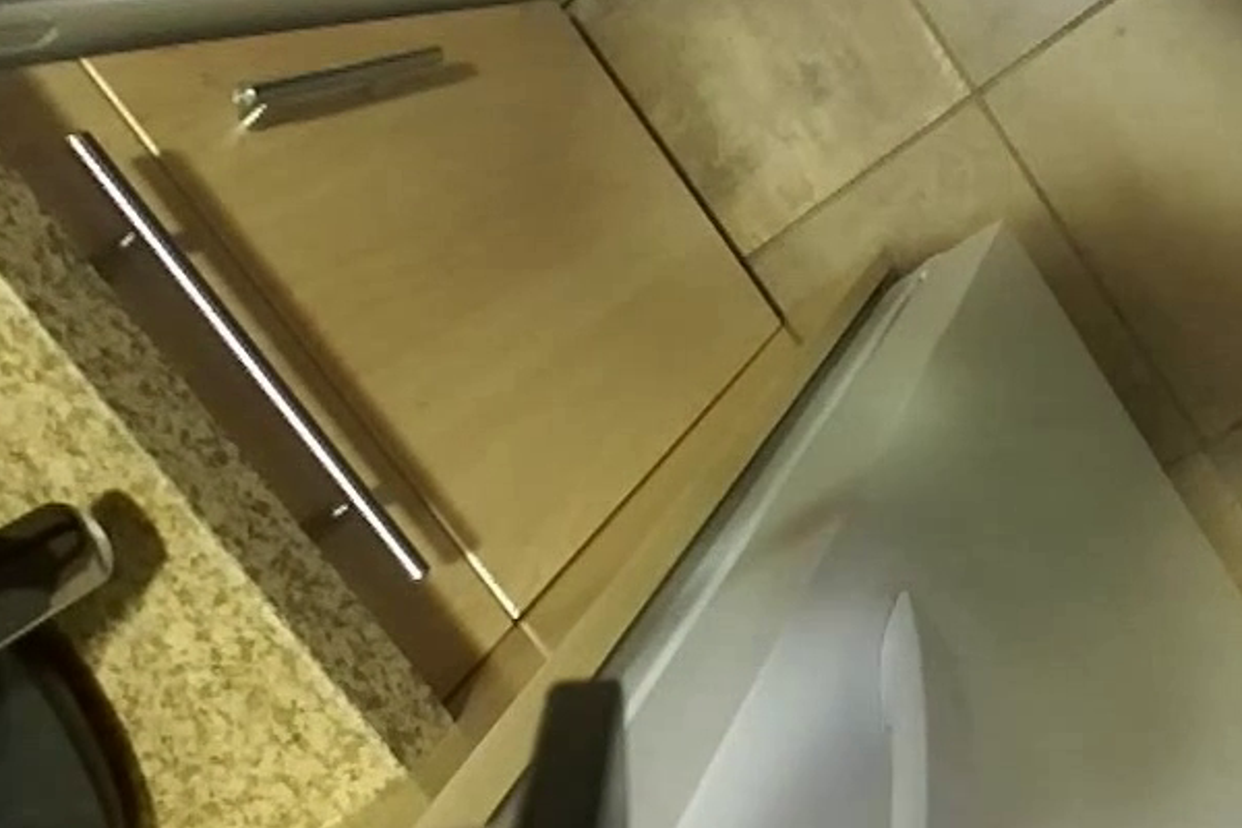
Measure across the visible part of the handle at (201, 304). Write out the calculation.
Physical span ≈ 21.7 cm
Edges: (68, 135), (420, 581)
Apparent span = √((420 - 68)² + (581 - 135)²) = 568 px
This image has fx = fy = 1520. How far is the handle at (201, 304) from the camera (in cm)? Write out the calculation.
Depth = focal length × physical span / apparent span = 1520 × 21.7 / 568 = 58.1 cm
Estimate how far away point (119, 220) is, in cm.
58.6
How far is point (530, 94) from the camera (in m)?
1.051
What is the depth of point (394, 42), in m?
0.914
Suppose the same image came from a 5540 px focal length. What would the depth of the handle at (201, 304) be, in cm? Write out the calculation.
Depth = focal length × physical span / apparent span = 5540 × 21.7 / 568 = 211.7 cm
